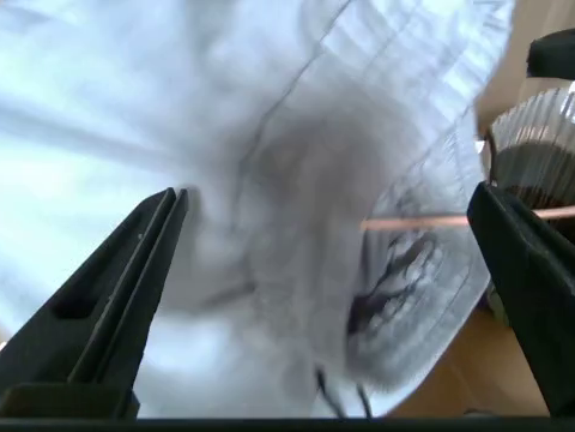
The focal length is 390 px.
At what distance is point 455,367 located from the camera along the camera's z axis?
3.411ft

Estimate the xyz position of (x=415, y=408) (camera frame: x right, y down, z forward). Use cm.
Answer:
(33.0, 49.7, 99.4)

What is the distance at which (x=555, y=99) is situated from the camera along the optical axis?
95.4 centimetres

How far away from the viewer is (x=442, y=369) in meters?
1.04

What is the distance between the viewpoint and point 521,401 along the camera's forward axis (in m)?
0.97

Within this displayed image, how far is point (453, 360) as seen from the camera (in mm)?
1046

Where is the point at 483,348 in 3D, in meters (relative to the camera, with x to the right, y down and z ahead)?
(0.539, 0.364, 1.052)

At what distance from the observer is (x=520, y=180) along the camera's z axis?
1142 millimetres

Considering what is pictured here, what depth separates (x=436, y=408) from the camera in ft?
3.25

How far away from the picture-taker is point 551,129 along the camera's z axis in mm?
1009

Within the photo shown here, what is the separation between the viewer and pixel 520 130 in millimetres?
993
